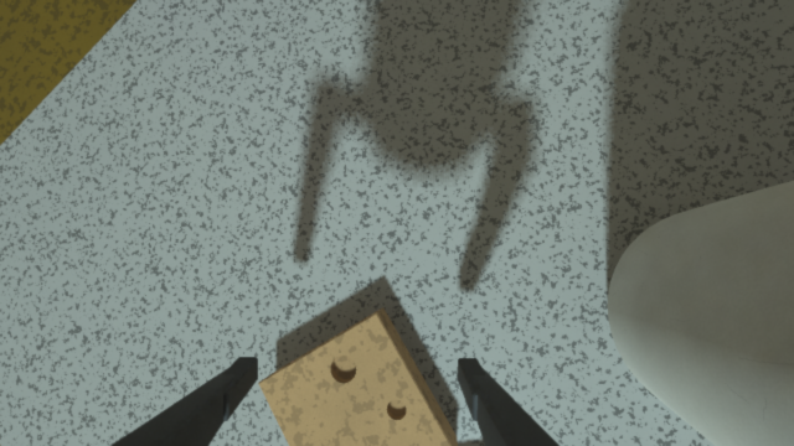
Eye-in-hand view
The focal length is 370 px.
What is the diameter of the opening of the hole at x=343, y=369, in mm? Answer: 11 mm
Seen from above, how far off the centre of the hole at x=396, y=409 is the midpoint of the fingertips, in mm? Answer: 24 mm
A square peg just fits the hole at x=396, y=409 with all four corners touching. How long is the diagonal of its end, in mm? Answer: 8 mm
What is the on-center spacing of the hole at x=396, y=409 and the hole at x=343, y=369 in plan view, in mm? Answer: 26 mm
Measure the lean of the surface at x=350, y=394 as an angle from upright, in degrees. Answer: 90°
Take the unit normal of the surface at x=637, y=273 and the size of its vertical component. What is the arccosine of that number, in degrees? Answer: 86°
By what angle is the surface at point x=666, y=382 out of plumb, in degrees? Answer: 3°
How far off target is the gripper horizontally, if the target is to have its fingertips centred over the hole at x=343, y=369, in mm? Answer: 13 mm
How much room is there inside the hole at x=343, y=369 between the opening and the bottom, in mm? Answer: 4 mm
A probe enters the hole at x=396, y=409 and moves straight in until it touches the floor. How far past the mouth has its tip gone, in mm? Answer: 3 mm
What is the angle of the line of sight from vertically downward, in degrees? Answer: 9°
